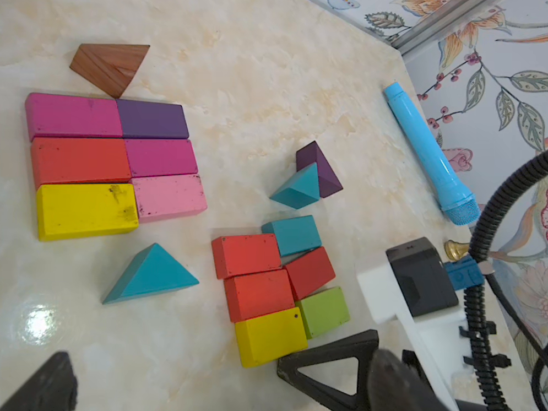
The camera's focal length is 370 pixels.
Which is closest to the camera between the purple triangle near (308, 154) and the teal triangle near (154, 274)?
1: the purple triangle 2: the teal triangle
2
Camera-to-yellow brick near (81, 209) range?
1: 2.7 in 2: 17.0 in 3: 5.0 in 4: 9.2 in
4
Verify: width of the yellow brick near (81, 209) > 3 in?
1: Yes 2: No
2
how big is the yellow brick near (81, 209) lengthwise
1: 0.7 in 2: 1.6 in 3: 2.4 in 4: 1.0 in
3
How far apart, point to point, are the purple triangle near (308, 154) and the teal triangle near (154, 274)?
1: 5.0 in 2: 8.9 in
2
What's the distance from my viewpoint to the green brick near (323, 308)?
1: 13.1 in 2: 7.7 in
1
